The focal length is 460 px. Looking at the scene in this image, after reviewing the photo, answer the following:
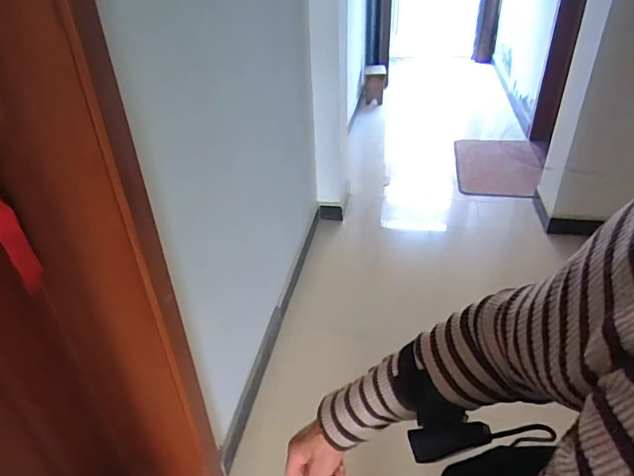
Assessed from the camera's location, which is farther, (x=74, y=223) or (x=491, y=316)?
(x=74, y=223)

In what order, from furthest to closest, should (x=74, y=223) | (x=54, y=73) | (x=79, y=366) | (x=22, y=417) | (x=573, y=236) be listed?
(x=573, y=236) → (x=79, y=366) → (x=22, y=417) → (x=74, y=223) → (x=54, y=73)

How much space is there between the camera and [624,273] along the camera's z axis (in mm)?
202

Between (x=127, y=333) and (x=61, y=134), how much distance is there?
382 millimetres

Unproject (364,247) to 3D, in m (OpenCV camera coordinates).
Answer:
(0.224, 0.049, 2.210)

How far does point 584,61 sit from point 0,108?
6.633 feet

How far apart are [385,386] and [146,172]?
2.503 m

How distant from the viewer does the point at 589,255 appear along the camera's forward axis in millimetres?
241

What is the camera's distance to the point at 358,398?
0.472 metres

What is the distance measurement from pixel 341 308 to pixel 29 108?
1.635 meters

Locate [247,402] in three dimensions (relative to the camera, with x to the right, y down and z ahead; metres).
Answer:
(-0.216, 0.509, 1.399)

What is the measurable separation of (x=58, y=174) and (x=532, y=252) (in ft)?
6.299

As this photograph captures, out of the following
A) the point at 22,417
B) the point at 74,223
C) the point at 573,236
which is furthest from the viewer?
the point at 573,236

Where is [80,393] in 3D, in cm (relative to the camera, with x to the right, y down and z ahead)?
(-49.7, 32.6, 92.9)

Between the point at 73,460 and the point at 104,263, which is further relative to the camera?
the point at 73,460

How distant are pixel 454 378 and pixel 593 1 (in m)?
1.844

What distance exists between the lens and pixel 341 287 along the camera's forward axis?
2.128 meters

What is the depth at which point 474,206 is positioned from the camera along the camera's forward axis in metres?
2.316

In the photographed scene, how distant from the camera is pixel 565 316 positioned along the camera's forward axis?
251 mm

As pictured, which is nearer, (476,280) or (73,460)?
(73,460)

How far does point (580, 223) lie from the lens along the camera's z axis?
204.5 centimetres

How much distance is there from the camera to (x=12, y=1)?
53.2cm

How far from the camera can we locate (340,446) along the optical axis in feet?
1.585
